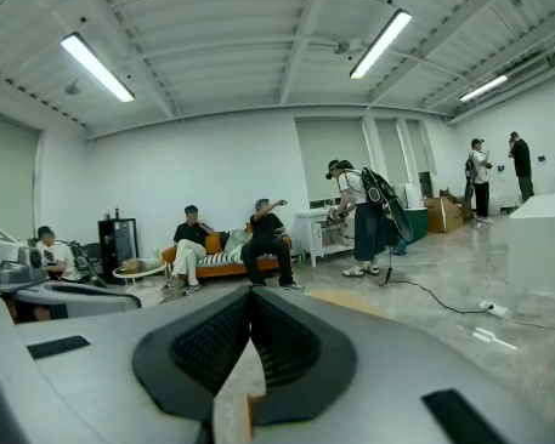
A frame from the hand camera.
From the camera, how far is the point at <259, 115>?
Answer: 280.5 cm
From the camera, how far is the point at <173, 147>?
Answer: 257.2 cm
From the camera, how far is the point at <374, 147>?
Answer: 328.7 cm
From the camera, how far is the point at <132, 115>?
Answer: 223.8 cm
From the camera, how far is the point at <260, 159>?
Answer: 285.3 cm
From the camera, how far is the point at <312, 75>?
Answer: 228.7 cm
